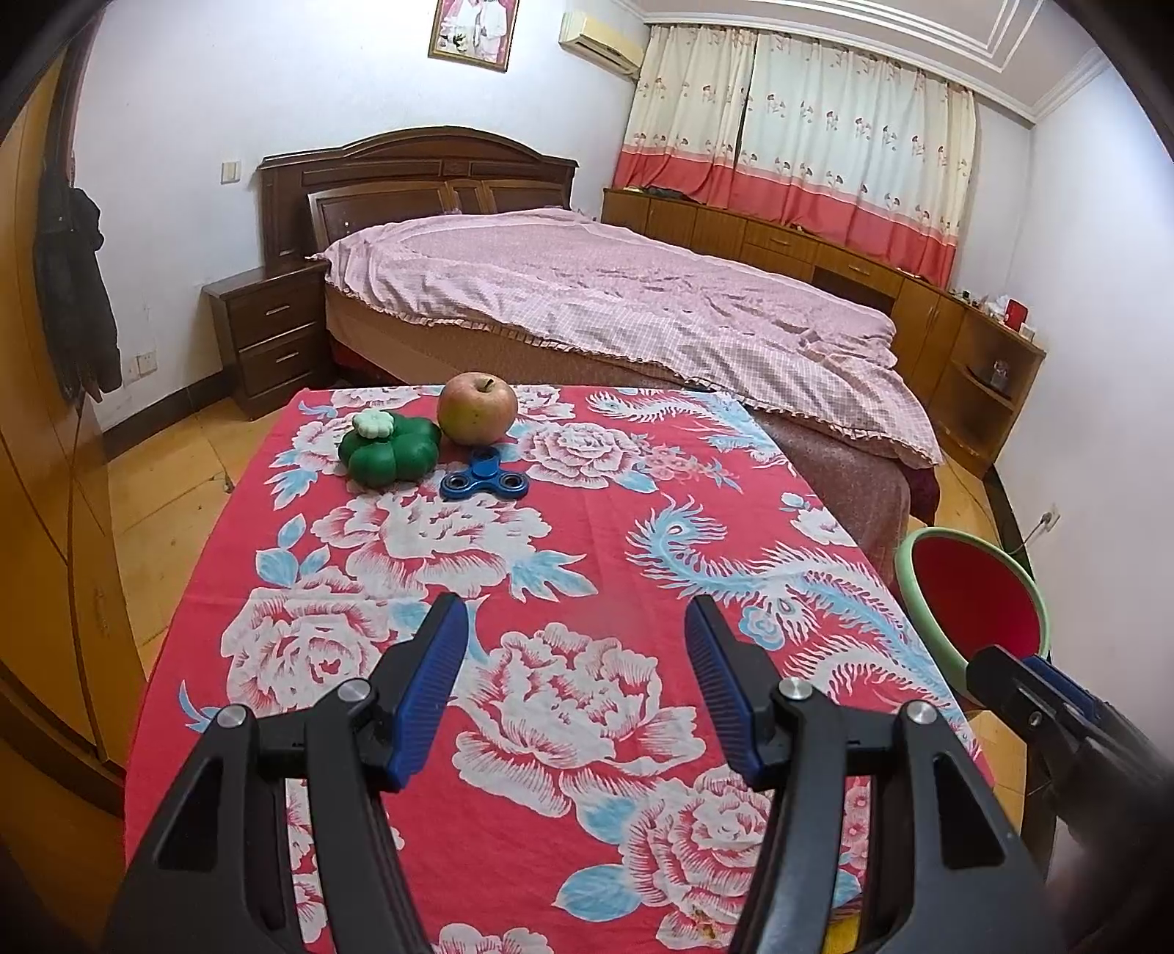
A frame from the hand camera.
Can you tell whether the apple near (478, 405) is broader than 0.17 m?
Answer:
No
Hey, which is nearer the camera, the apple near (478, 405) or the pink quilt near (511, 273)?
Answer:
apple
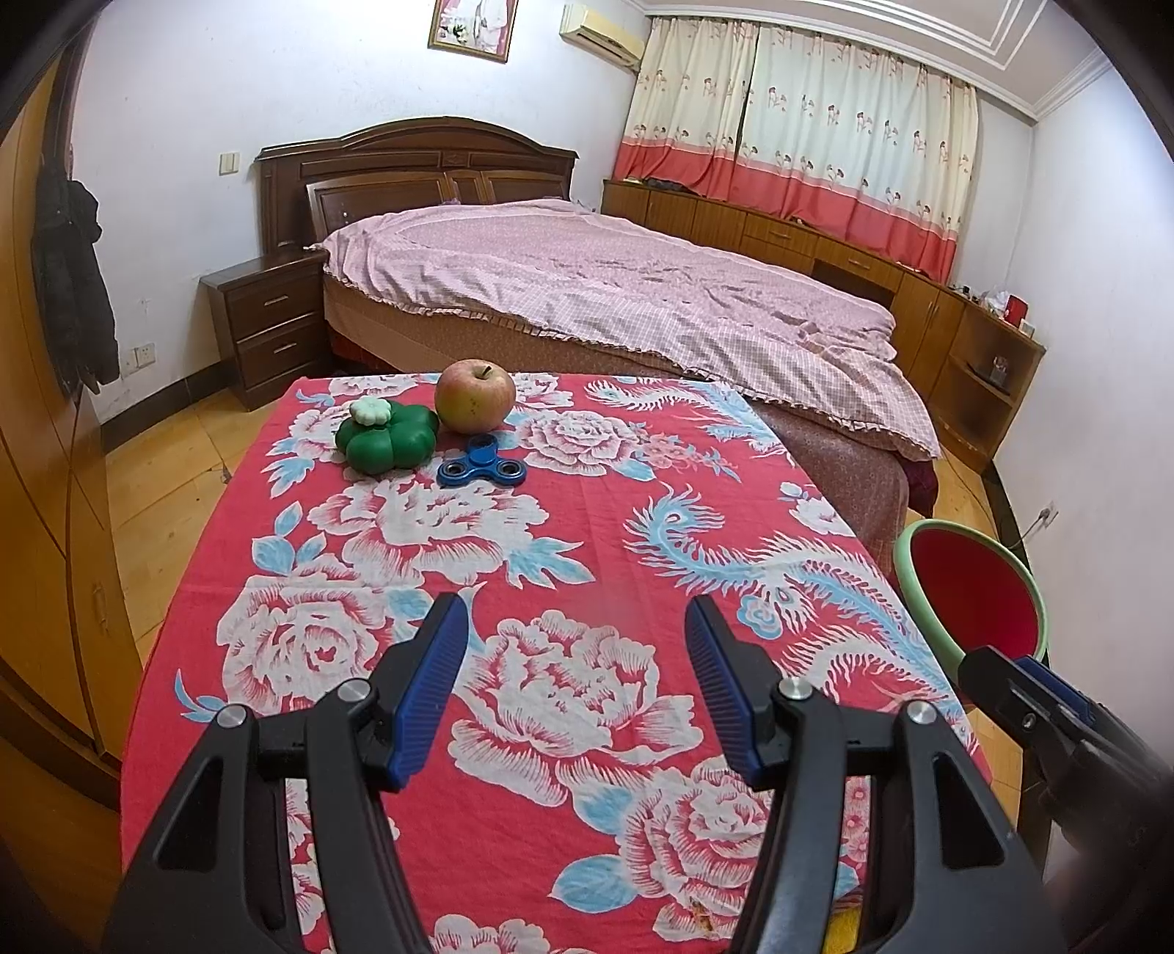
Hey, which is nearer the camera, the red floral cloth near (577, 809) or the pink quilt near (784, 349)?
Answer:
red floral cloth
